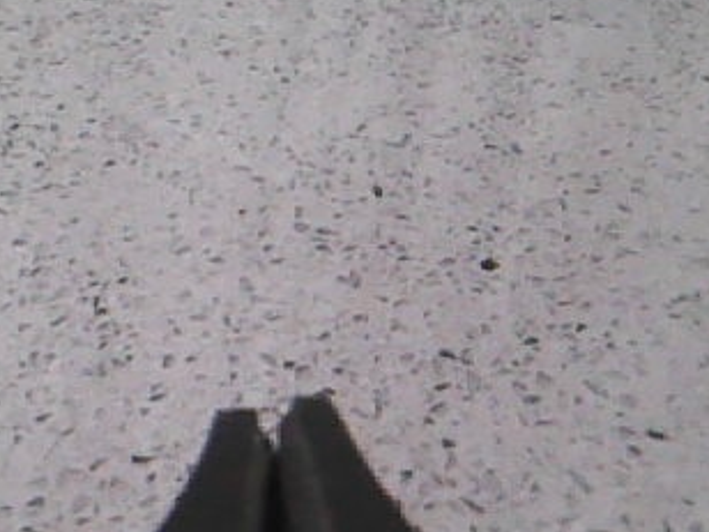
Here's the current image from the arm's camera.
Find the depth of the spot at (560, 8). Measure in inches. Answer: 11.1 inches
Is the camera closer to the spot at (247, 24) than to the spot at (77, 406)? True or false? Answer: false
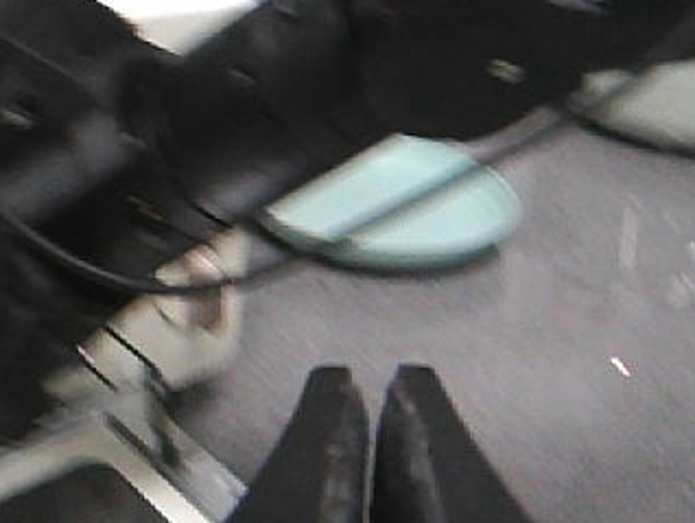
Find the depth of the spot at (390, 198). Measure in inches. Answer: 28.9 inches
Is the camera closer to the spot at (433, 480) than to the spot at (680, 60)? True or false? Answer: true
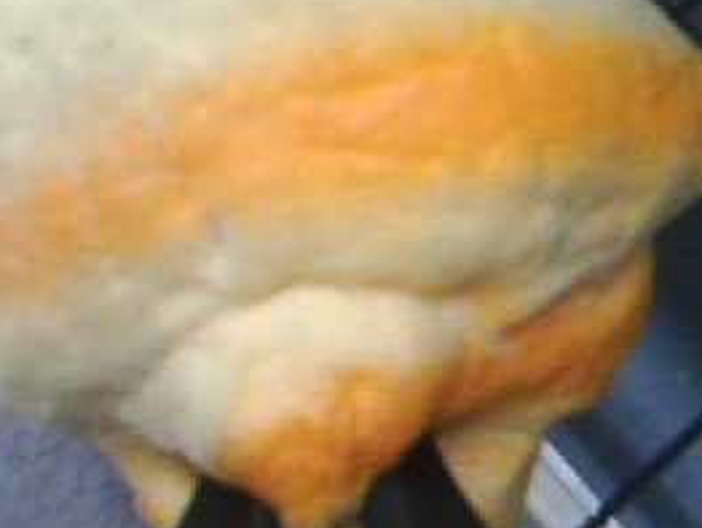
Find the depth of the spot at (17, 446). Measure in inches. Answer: 9.2 inches
